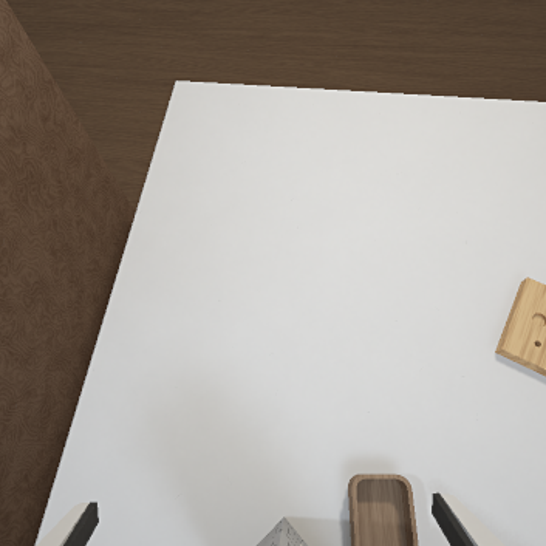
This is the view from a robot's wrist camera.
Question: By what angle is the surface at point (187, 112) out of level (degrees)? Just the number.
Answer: 0

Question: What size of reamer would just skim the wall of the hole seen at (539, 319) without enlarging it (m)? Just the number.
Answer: 0.01

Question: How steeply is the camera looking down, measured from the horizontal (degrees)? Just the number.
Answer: 65

